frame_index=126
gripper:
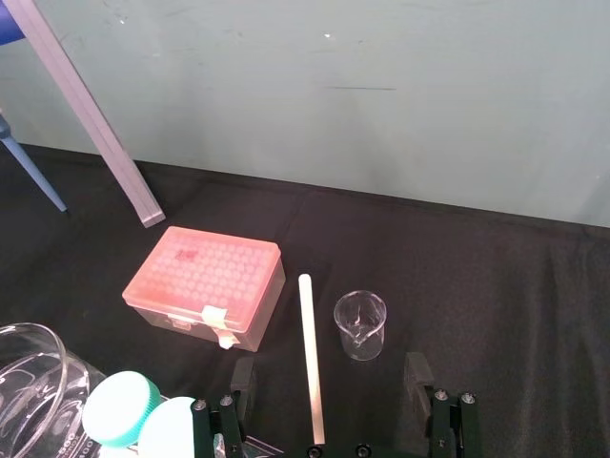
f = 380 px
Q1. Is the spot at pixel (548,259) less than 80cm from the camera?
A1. Yes

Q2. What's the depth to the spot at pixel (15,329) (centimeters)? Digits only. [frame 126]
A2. 22.7

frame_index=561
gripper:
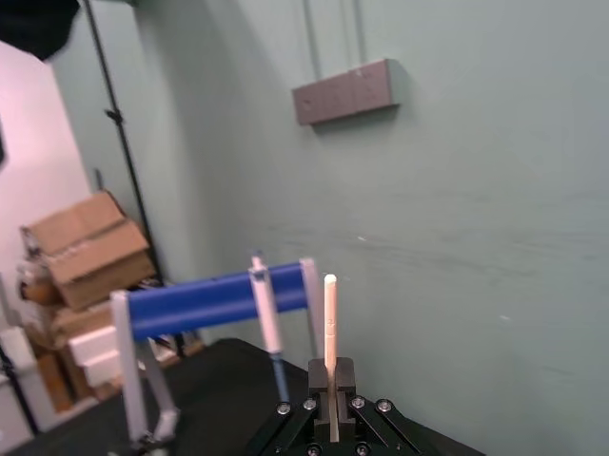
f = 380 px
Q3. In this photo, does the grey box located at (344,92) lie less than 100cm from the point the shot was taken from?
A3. Yes

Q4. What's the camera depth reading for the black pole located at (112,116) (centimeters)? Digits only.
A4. 103.9

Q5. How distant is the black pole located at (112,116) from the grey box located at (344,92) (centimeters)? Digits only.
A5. 67.4

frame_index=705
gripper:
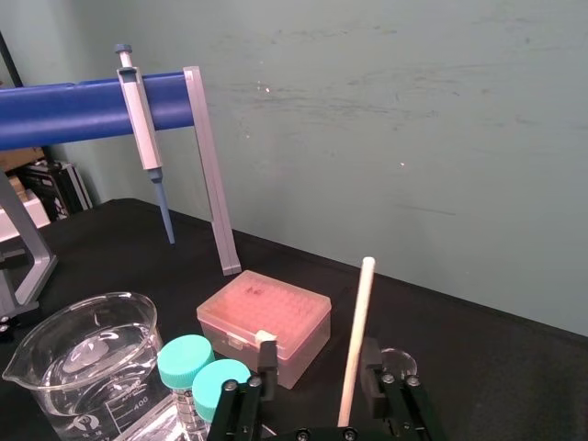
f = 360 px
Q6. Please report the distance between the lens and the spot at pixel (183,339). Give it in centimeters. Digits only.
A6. 24.0

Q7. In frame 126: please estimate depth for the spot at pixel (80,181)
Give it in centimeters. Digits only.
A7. 53.2

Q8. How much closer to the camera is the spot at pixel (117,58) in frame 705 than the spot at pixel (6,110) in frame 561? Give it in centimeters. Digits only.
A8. 100.3

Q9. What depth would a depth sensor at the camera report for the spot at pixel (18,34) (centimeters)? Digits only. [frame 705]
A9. 139.0

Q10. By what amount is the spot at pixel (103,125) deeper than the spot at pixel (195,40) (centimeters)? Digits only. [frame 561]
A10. 76.9

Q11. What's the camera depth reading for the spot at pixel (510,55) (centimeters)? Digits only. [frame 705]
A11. 53.6

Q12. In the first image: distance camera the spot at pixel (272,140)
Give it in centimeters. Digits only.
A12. 80.2

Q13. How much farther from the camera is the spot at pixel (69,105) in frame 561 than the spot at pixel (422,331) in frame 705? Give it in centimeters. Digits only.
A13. 181.9

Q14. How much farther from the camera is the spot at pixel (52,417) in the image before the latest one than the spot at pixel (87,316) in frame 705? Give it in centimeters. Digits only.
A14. 85.8

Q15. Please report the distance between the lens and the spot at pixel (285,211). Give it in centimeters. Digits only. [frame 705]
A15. 95.0

